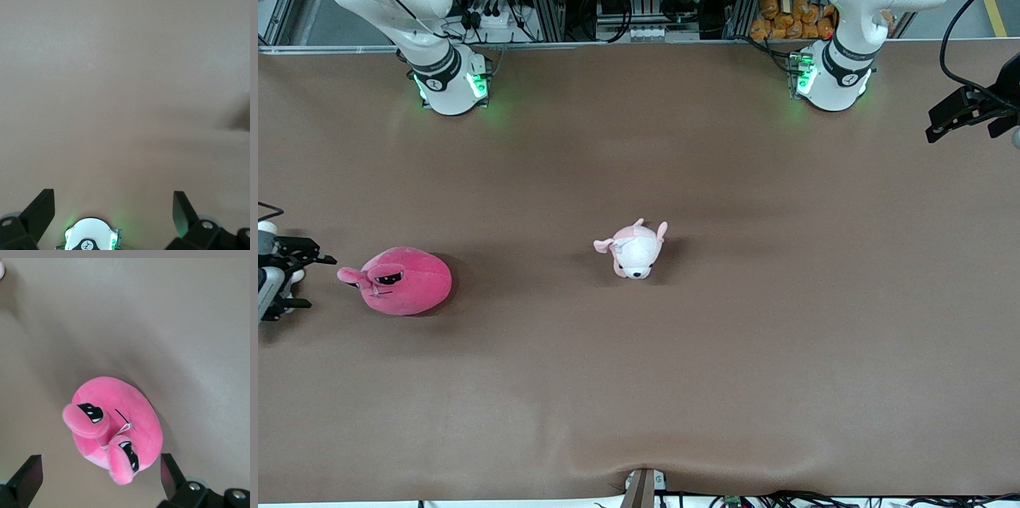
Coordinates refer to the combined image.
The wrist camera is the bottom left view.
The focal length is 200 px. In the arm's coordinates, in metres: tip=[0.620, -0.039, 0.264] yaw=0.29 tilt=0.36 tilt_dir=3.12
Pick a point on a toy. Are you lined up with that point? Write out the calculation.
Toy: pixel (116, 422)
Going straight down, the gripper lands at: (141, 420)
Error right in the picture ≈ -0.030 m
Error up in the picture ≈ 0.001 m
Picture right, in the arm's axes = (cos(yaw), sin(yaw)) = (cos(0.29), sin(0.29)) = (0.958, 0.286)
Picture up, in the arm's axes = (-sin(yaw), cos(yaw)) = (-0.286, 0.958)
Move = error right × picture right + error up × picture up = -0.030 × (0.958, 0.286) + 0.001 × (-0.286, 0.958) = (-0.029, -0.008) m
Goal = tip + move = (0.620, -0.039) + (-0.029, -0.008) = (0.591, -0.047) m
Length of the move = √((-0.029)² + (-0.008)²) = 0.030 m
Lined up (within 0.02 m)? 0.030 ≥ 0.02, so no
